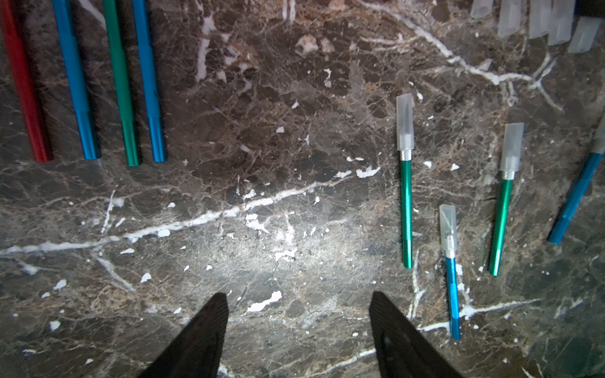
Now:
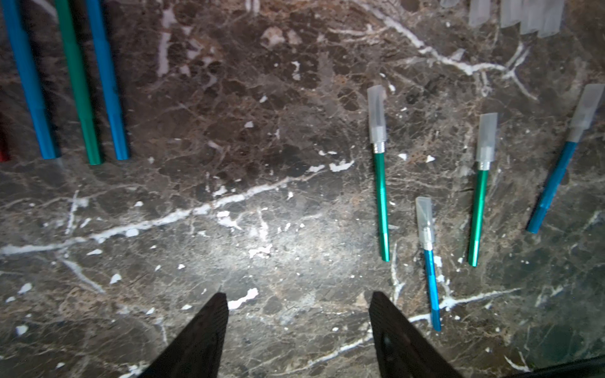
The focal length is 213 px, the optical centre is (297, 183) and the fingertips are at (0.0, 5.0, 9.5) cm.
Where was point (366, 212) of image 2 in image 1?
[390, 218]
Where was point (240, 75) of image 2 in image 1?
[274, 81]
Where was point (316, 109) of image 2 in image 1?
[345, 116]
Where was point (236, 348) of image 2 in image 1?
[258, 350]
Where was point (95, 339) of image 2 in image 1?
[123, 337]
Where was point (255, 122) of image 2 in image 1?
[286, 127]
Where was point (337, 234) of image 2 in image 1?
[361, 240]
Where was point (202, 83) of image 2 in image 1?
[237, 89]
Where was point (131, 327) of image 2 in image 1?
[158, 326]
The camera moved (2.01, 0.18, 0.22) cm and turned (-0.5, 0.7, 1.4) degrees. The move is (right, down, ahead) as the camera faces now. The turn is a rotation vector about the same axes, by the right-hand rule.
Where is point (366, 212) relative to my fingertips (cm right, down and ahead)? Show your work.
Match in image 1: (390, 218)
Lens distortion: small
Corrected for the turn = (390, 218) rotated by (0.5, -0.7, -1.4) degrees = (388, 214)
Disparity in x = 388 − 366 = 22 px
Pixels from centre = 388 − 297 = 91 px
Depth = (focal length × move right − pixels from centre × move ahead) / disparity = (213 × 2.01 − 91 × 0.22) / 22 = (428.13 − 20.02) / 22 = 408.11 / 22 = 18.6 cm
Right of the camera ≈ 6.0 cm
Down from the camera ≈ 2.3 cm
Offset = (right, down, depth) − fingertips = (6.0, 2.3, 18.6) − (0.0, 5.0, 9.5) = (6.0, -2.7, 9.1) cm
If I closed now, would that point be between the fingertips? no
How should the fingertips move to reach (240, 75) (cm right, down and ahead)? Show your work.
Match in image 1: (274, 81)
Lens distortion: small
Corrected for the turn = (274, 81) rotated by (0.5, -0.7, -1.4) degrees = (269, 79)
Disparity in x = 269 − 240 = 29 px
Pixels from centre = 269 − 297 = -28 px
Depth = (focal length × move right − pixels from centre × move ahead) / disparity = (213 × 2.01 − (-28) × 0.22) / 29 = (428.13 − (-6.16)) / 29 = 434.29 / 29 = 15.0 cm
Right of the camera ≈ -4.0 cm
Down from the camera ≈ -7.1 cm
Offset = (right, down, depth) − fingertips = (-4.0, -7.1, 15.0) − (0.0, 5.0, 9.5) = (-4.0, -12.1, 5.5) cm
If I closed now, would that point be between the fingertips? no
